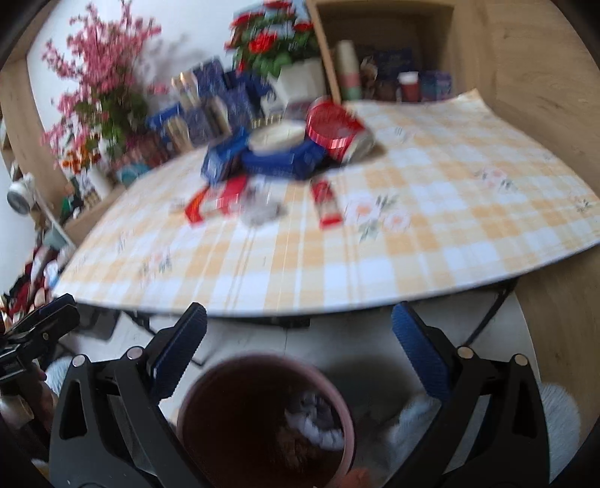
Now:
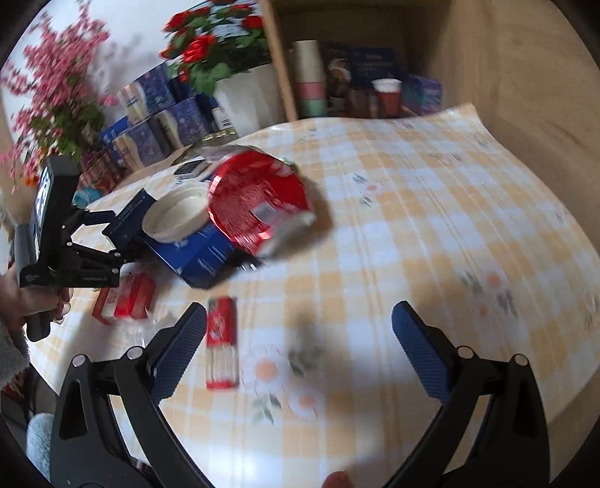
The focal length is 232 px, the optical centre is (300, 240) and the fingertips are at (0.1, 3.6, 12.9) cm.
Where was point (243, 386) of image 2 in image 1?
[348, 220]
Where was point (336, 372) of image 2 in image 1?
[411, 206]
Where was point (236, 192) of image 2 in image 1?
[326, 122]
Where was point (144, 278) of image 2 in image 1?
[244, 182]
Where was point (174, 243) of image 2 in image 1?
[276, 154]
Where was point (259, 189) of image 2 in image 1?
[339, 123]
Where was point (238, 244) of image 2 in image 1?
[330, 149]
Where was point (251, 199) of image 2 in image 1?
[335, 127]
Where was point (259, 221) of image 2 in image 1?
[344, 137]
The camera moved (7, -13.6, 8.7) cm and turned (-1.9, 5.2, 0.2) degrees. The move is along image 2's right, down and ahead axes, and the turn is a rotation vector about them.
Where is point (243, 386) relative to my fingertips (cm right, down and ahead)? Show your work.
In image 1: (348, 220)
Lens distortion: too large to triangulate
Depth ≈ 14.5 cm
Right of the camera ≈ -4.3 cm
Down from the camera ≈ 10.9 cm
Offset = (right, down, depth) − fingertips = (-4.3, 10.9, 14.5) − (0.1, 3.6, 12.9) = (-4.4, 7.3, 1.6) cm
Between the fingers? no
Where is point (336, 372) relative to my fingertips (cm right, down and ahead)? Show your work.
In image 1: (411, 206)
Lens distortion: too large to triangulate
Depth ≈ 14.2 cm
Right of the camera ≈ 2.5 cm
Down from the camera ≈ 9.3 cm
Offset = (right, down, depth) − fingertips = (2.5, 9.3, 14.2) − (0.1, 3.6, 12.9) = (2.4, 5.7, 1.3) cm
Between the fingers? no
